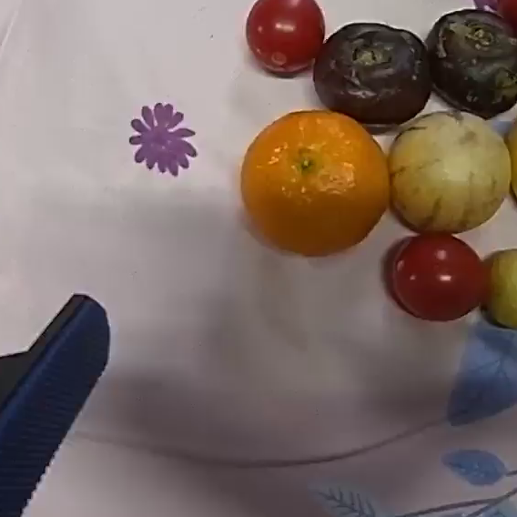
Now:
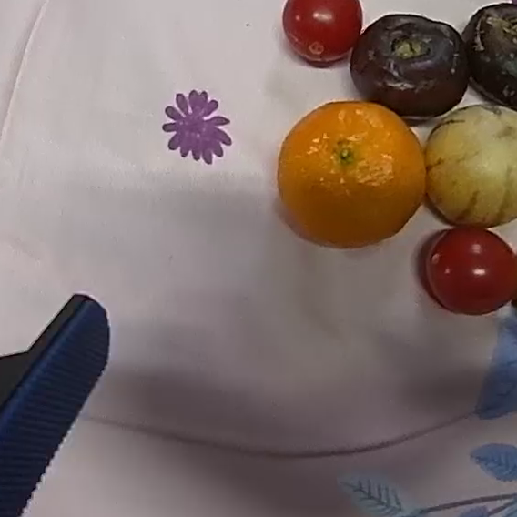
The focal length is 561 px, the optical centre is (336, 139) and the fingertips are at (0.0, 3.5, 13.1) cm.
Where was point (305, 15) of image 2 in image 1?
[267, 26]
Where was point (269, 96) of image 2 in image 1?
[233, 107]
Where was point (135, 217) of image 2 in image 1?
[100, 231]
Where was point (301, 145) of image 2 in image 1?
[263, 155]
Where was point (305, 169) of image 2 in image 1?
[266, 179]
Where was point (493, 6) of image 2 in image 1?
[456, 13]
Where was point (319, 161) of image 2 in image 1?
[279, 170]
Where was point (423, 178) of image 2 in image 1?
[386, 186]
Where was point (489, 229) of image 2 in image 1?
[454, 235]
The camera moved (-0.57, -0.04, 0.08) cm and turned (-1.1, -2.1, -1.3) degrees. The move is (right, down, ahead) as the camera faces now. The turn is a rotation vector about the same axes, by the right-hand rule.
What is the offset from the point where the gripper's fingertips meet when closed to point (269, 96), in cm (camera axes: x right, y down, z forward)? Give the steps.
In image 1: (233, 107)
Lens distortion: too large to triangulate
Depth ≈ 20.3 cm
Right of the camera = (x − centre x) × depth ÷ focal length = (269 − 336) × 20.3 ÷ 561 = -2.4 cm
Down from the camera = (y − centre y) × depth ÷ focal length = (96 − 139) × 20.3 ÷ 561 = -1.6 cm
Offset = (right, down, depth) − fingertips = (-2.4, -1.6, 20.3) − (0.0, 3.5, 13.1) = (-2.4, -5.1, 7.2) cm
Is that point where the fingertips would close? no
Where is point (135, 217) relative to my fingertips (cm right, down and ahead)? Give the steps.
In image 1: (100, 231)
Lens distortion: too large to triangulate
Depth ≈ 18.4 cm
Right of the camera ≈ -7.0 cm
Down from the camera ≈ 2.7 cm
Offset = (right, down, depth) − fingertips = (-7.0, 2.7, 18.4) − (0.0, 3.5, 13.1) = (-7.0, -0.8, 5.3) cm
Is that point where the fingertips would close? no
